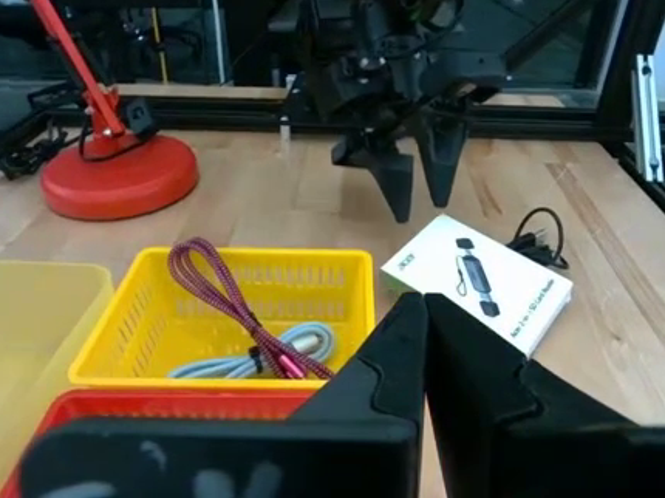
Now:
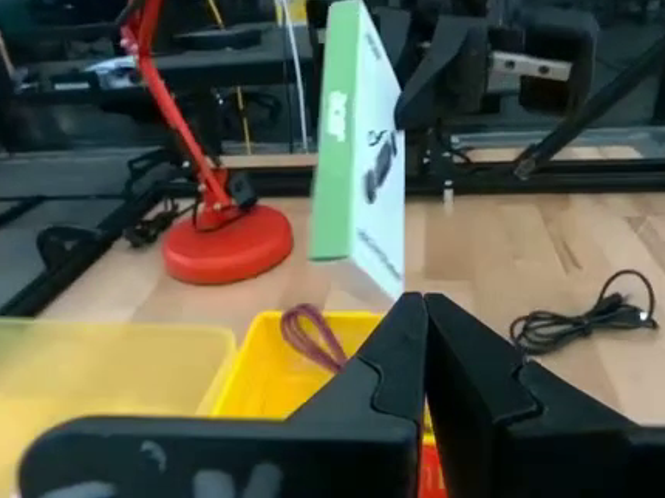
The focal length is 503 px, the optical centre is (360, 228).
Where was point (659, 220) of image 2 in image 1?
[577, 167]
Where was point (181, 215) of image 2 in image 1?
[69, 145]
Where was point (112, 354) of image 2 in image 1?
out of view
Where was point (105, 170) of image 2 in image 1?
[0, 104]
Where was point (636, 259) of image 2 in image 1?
[552, 202]
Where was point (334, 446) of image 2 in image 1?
on the gripper
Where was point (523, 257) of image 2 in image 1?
hidden
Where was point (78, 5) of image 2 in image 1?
out of view
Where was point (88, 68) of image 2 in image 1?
out of view
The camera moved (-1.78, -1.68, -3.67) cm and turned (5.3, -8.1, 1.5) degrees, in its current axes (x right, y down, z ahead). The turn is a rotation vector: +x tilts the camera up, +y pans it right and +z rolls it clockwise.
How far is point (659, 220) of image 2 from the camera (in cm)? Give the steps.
Match in image 1: (577, 167)
Lens distortion: small
Without the rotation = (577, 167) rotated by (-5.3, 8.1, -1.5) degrees = (664, 204)
Disparity in y = 204 - 220 = -16 px
Pixels from centre = 204 - 228 = -24 px
Depth = (focal length * move down - pixels from centre * move ahead) / disparity = (503 * (-1.68) - (-24) * (-3.67)) / (-16) = (-845.04 - 88.08) / (-16) = -933.12 / (-16) = 58.3 cm
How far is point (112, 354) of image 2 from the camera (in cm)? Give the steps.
Match in image 1: out of view, so can't triangulate
Depth by eye: about 37.2 cm
